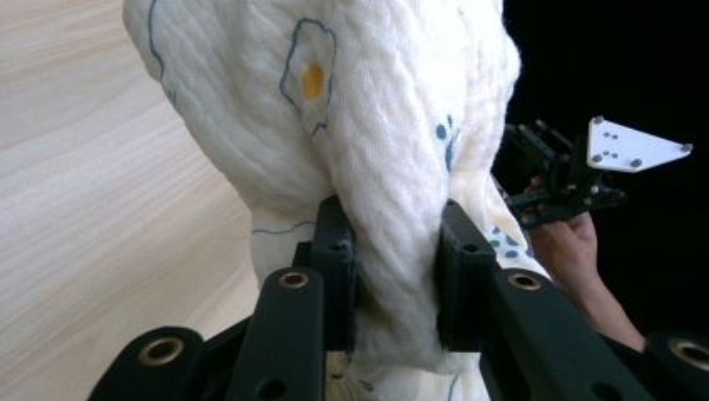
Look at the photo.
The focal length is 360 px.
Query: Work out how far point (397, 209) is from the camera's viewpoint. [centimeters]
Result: 8.2 cm or so.
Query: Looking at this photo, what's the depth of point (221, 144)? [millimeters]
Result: Roughly 93 mm from the viewpoint.
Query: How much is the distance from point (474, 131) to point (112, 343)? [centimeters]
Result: Best guess: 21.3 cm.
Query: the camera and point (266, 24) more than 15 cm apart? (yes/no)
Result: no
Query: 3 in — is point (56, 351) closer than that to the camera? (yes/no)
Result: no
